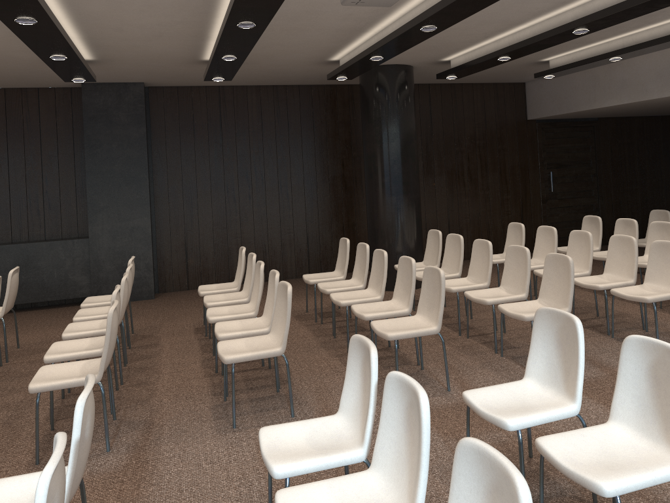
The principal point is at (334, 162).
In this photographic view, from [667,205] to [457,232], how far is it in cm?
469

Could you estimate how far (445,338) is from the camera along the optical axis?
5.69m

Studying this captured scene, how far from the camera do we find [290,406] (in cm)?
405

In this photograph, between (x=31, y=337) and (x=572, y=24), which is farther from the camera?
(x=31, y=337)

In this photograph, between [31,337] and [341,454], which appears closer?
[341,454]

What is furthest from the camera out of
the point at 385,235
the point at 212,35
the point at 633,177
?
the point at 633,177

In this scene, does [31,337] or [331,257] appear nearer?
[31,337]

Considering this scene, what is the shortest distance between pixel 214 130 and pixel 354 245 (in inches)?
117

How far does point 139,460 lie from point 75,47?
3.56 metres

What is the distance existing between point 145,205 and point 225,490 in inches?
225

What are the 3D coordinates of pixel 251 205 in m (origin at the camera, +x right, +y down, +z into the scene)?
(-1.33, 0.69, 9.14)

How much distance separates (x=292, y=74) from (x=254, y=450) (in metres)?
5.69

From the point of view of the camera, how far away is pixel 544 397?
3063 millimetres

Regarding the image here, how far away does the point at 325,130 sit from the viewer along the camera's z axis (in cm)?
953

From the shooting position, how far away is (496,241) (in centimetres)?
1038

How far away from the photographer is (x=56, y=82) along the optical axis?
7.97 metres

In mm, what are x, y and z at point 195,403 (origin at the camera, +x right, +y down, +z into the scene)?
(-1071, 1841, 4398)

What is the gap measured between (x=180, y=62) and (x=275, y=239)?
11.2 feet

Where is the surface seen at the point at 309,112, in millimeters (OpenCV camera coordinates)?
(-426, -832, 9454)

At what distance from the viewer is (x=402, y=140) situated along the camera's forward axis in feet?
26.3

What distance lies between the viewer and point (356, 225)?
31.6 ft

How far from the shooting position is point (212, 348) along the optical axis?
576 centimetres

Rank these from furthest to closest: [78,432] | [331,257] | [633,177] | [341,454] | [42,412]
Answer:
[633,177] > [331,257] > [42,412] > [341,454] > [78,432]
